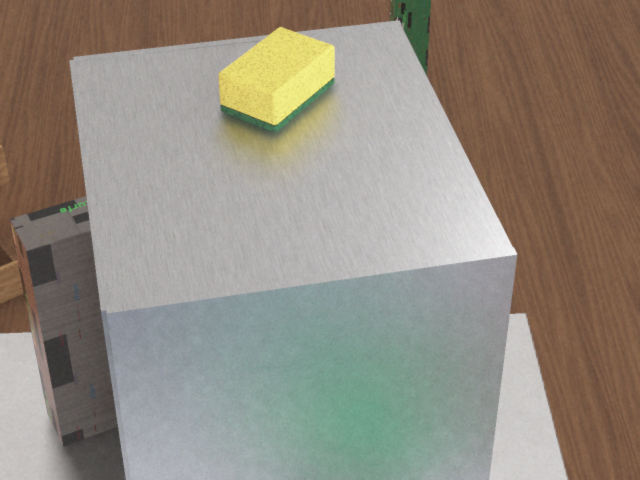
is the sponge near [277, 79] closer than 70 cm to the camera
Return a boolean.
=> false
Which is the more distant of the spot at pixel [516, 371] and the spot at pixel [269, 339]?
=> spot at pixel [516, 371]
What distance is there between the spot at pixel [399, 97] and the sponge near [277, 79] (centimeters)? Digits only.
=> 10.9
